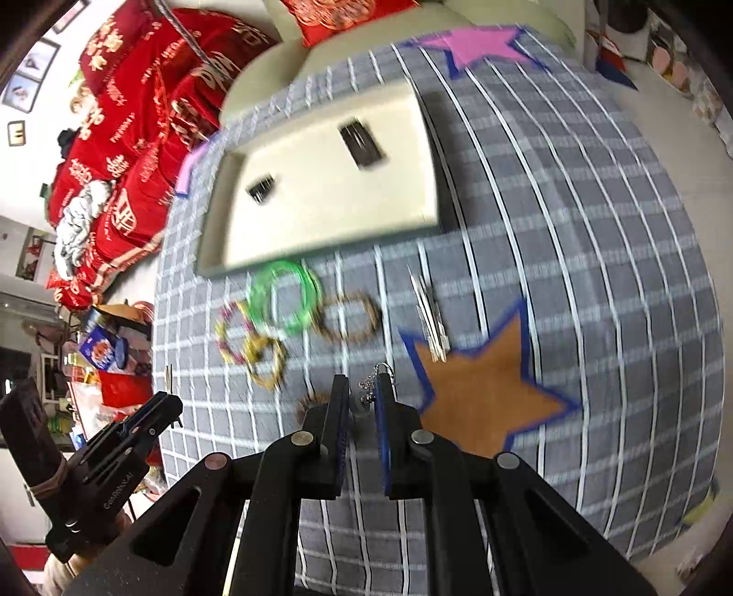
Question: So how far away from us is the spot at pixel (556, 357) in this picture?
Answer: Approximately 17.5 centimetres.

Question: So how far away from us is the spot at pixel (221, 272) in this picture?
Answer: Approximately 29.3 centimetres.

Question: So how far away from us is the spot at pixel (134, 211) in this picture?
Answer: Approximately 99.7 centimetres.

